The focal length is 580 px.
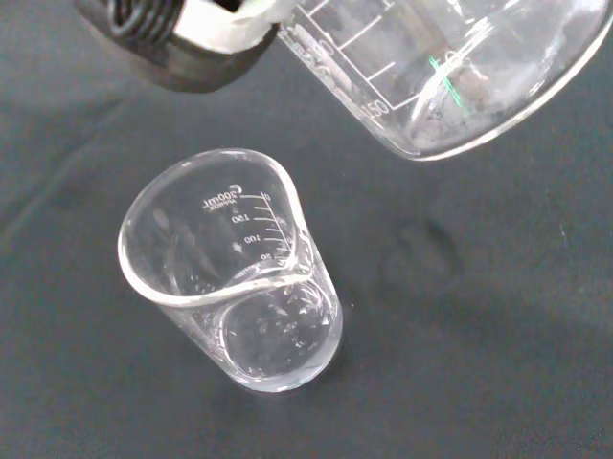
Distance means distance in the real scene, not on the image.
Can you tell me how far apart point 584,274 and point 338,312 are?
0.114m

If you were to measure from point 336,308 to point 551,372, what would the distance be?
0.097m

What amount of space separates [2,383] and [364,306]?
197mm

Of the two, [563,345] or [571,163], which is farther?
[571,163]

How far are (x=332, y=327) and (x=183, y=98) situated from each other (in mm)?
215

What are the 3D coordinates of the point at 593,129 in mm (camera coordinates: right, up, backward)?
(150, 54, -313)

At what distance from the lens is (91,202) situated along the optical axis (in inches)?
14.68

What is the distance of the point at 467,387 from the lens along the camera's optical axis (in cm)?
25.6

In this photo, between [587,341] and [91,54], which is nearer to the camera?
[587,341]

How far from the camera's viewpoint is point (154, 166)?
377mm

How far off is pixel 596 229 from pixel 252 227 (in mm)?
163

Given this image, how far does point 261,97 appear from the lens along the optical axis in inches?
15.35

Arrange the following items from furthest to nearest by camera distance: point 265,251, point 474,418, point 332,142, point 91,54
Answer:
point 91,54
point 332,142
point 265,251
point 474,418

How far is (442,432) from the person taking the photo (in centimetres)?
24.8

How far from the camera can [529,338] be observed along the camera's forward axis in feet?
0.856

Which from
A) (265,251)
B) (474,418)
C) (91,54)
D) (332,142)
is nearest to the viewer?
(474,418)

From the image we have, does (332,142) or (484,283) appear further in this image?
(332,142)

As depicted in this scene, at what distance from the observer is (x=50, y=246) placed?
0.360 m

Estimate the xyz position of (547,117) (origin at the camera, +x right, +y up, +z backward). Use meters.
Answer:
(0.131, 0.062, -0.324)

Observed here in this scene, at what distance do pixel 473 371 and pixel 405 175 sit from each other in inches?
4.57

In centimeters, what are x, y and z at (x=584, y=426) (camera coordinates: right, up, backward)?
(11.0, -7.9, -23.7)

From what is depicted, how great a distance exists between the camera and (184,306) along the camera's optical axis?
20.2 centimetres

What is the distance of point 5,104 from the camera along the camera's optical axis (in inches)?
17.82
